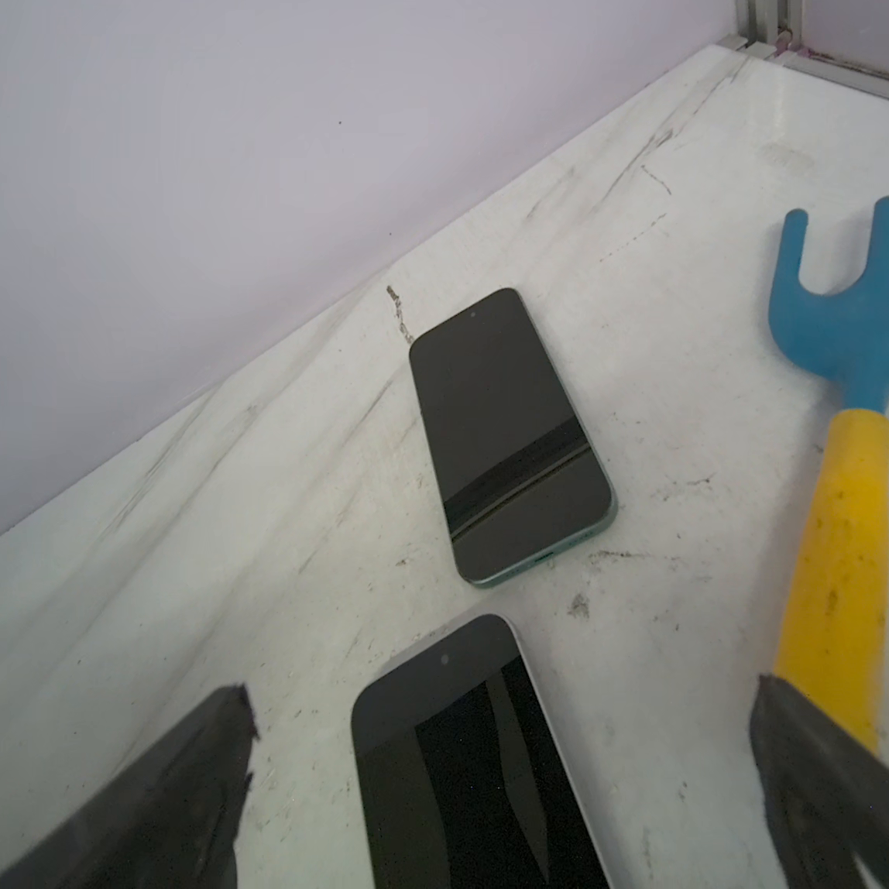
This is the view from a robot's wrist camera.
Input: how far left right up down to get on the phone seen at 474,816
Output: Approximately 0.01 metres left and 0.09 metres down.
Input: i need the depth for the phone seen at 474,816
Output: 0.16 metres.
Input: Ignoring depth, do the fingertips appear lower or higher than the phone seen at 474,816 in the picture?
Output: In the picture, the fingertips appear higher than the phone seen at 474,816.
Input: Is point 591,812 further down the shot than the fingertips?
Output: Yes.
